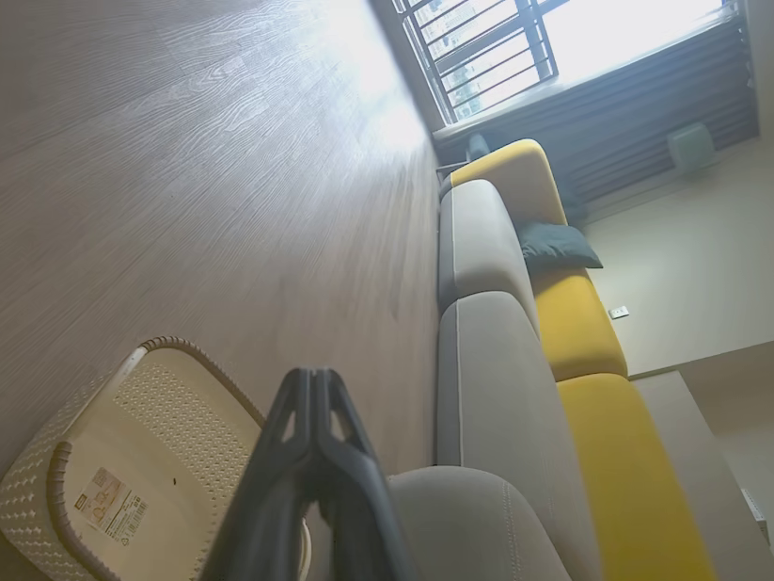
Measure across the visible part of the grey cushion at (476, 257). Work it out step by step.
Real size: about 37.4 cm
Opposite edges: (439, 257), (521, 257)
Size in the image = 521 - 439 = 82 px
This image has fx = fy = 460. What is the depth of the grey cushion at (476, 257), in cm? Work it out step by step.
Distance = focal length * real size / size in the image = 460 * 37.4 / 82 = 209.8 cm
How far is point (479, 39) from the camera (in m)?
3.287
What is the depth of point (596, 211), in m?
3.414
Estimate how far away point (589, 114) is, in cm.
318.2
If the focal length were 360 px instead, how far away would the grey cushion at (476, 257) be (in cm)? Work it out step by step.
Distance = focal length * real size / size in the image = 360 * 37.4 / 82 = 164.2 cm
